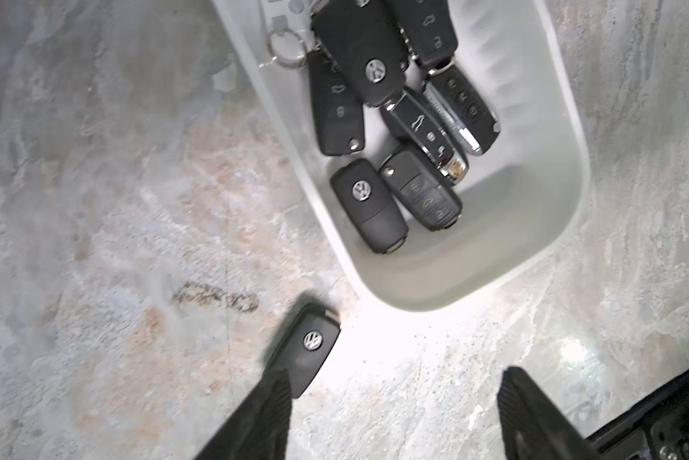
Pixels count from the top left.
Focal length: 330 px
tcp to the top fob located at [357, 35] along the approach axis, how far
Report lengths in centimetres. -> ~16.0 cm
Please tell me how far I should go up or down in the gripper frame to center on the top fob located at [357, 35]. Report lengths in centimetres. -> 8.0 cm up
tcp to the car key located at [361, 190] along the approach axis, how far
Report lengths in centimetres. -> ~14.1 cm
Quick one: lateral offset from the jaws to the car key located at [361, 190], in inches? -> 0.9 in left
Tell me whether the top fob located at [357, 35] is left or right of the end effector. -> left
